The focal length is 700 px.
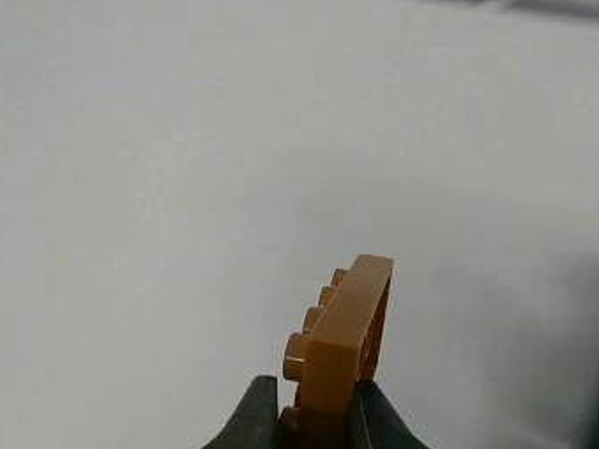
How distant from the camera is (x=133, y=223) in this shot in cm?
43.0

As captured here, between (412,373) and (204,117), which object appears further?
(204,117)

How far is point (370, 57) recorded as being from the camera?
0.39 metres

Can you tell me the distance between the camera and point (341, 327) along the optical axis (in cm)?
13.1

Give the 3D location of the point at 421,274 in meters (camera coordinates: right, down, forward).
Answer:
(0.063, 0.026, 0.355)

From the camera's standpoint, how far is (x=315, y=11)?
0.41 m

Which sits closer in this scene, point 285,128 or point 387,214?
point 387,214

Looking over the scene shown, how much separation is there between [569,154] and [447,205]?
64 mm

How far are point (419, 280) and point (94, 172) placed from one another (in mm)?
222

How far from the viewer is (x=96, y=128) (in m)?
0.46

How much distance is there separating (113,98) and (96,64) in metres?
0.03

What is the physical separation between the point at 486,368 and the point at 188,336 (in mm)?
171

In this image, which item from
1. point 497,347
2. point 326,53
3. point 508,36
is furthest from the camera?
point 326,53

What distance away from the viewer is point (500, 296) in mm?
337

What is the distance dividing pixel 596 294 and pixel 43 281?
0.33 meters

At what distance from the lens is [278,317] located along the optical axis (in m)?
0.38

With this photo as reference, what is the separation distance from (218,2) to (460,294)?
230 millimetres

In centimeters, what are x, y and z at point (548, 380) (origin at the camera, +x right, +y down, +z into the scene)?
(11.9, 7.5, 32.1)

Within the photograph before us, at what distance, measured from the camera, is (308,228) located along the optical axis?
1.261 feet

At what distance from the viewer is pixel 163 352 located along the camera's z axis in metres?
0.41

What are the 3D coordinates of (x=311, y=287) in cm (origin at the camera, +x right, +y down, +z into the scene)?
(0.7, 3.5, 37.7)

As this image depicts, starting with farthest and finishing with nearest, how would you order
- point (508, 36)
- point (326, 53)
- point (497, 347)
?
point (326, 53), point (508, 36), point (497, 347)
